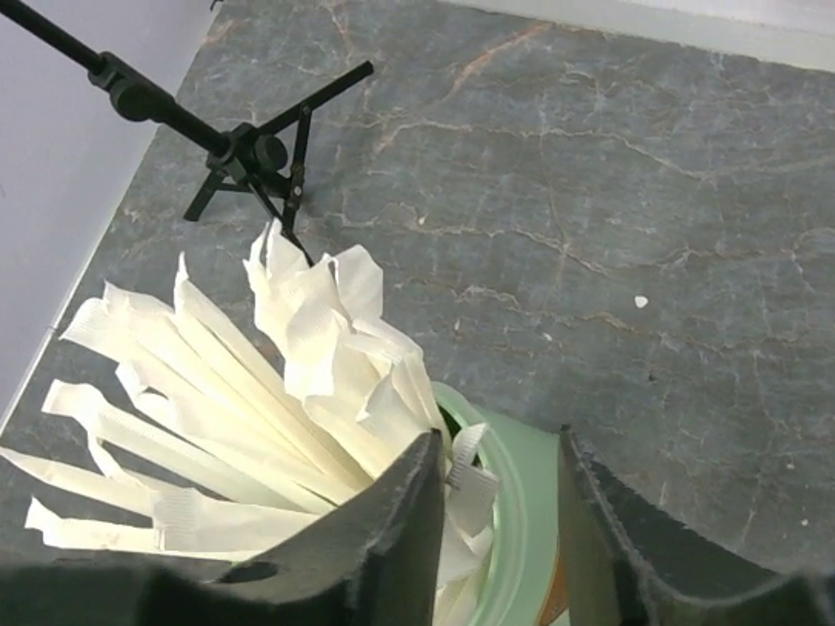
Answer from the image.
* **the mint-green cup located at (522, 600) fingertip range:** 9.5 cm.
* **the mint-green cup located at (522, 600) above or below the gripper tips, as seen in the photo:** Below.
